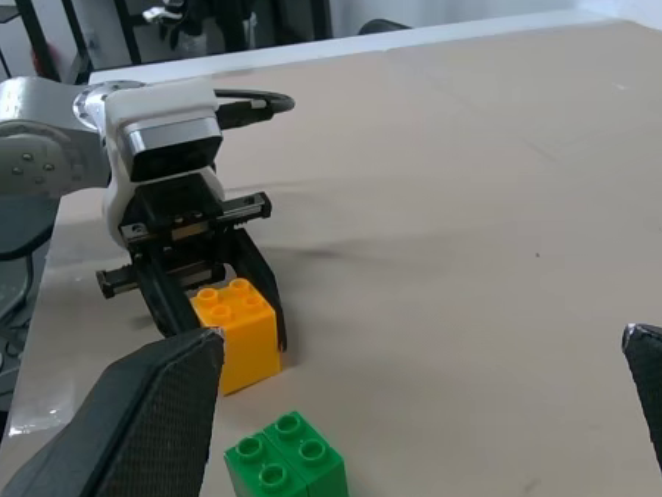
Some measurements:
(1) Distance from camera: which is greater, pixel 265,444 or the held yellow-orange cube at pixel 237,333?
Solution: The held yellow-orange cube at pixel 237,333
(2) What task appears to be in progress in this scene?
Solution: A robotic arm appears to be picking up or placing a toy building block on a table.
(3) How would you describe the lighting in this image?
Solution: Bright and fairly even.
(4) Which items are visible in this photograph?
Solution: The photograph shows a white and grey robotic arm with a black gripper, a yellow-orange studded block, a green studded block, a beige tabletop, and the dark fingers of another gripper in the foreground.
